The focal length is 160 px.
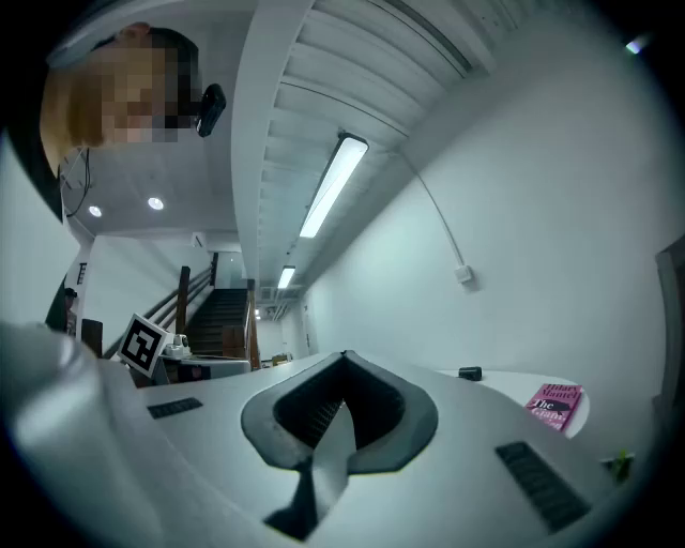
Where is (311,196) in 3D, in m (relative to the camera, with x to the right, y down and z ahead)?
(-0.346, -0.883, 1.713)

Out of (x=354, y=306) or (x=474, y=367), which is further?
(x=354, y=306)

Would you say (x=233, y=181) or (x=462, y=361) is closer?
(x=462, y=361)

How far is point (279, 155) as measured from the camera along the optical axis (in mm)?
1181

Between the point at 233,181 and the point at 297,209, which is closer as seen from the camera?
the point at 233,181

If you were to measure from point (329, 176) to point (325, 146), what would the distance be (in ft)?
1.29

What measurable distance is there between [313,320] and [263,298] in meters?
1.89

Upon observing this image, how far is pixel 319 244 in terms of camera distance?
2.74 meters

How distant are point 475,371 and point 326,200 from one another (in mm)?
1593

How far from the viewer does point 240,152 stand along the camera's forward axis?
89.8 centimetres

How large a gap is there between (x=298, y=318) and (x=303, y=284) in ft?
4.03

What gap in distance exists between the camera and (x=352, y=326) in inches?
78.60

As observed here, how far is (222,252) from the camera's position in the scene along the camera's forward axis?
4.68 metres

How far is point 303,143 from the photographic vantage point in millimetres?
1130

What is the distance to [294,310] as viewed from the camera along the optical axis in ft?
15.49

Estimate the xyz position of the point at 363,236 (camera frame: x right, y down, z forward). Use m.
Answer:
(0.238, -0.437, 1.811)

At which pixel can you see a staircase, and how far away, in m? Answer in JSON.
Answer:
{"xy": [219, 321], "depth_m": 2.963}

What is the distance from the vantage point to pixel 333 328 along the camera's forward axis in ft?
8.21
